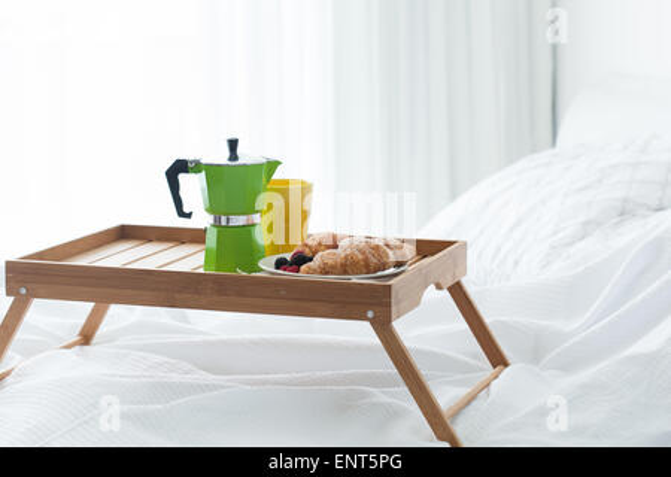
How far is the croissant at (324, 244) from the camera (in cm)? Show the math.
Edges: (293, 252), (345, 234)
Physical size ≈ 6.6 cm
Apparent size = √((345 − 293)² + (252 − 234)²) = 55 px
Focal length ≈ 1770 px
Depth = focal length × physical size ÷ apparent size = 1770 × 6.6 ÷ 55 = 212.4 cm
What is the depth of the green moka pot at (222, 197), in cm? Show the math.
Edges: (228, 138), (227, 272)
Physical size ≈ 16.1 cm
Apparent size = √((228 − 227)² + (272 − 138)²) = 134 px
Depth = focal length × physical size ÷ apparent size = 1770 × 16.1 ÷ 134 = 212.7 cm
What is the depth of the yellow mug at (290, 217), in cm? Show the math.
Edges: (289, 178), (282, 253)
Physical size ≈ 9.3 cm
Apparent size = √((289 − 282)² + (253 − 178)²) = 75 px
Depth = focal length × physical size ÷ apparent size = 1770 × 9.3 ÷ 75 = 219.5 cm
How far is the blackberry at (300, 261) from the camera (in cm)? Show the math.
Edges: (289, 259), (312, 259)
Physical size ≈ 2.8 cm
Apparent size = 312 − 289 = 23 px
Depth = focal length × physical size ÷ apparent size = 1770 × 2.8 ÷ 23 = 215.5 cm
